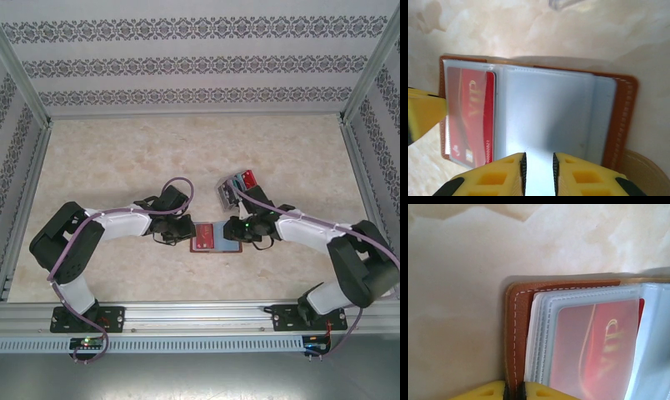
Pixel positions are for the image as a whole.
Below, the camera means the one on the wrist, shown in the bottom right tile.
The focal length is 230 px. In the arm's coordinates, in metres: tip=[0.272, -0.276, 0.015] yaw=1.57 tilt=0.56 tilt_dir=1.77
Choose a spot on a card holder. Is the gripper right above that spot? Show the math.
Card holder: pixel (512, 320)
Going straight down, the gripper lands at: (515, 392)
Offset right in the picture ≈ -0.002 m
Offset up in the picture ≈ 0.034 m
Picture right, in the arm's axes = (cos(yaw), sin(yaw)) = (cos(1.57), sin(1.57)) = (0.001, 1.000)
Picture up, in the arm's axes = (-sin(yaw), cos(yaw)) = (-1.000, 0.001)
Move = offset right * picture right + offset up * picture up = -0.002 * (0.001, 1.000) + 0.034 * (-1.000, 0.001) = (-0.034, -0.002) m
Target = tip + move = (0.272, -0.276) + (-0.034, -0.002) = (0.238, -0.278) m
Distance to move = sqrt((-0.034)^2 + (-0.002)^2) = 0.034 m
Lined up (within 0.02 m)? 0.034 >= 0.02, so no
